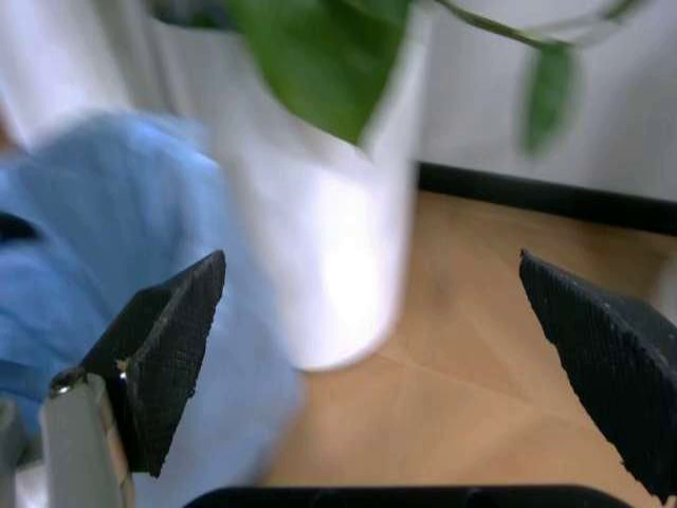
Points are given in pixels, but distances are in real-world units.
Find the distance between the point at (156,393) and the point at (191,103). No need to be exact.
about 398 mm

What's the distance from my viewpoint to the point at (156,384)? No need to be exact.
about 77 mm

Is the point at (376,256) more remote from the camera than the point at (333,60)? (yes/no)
yes

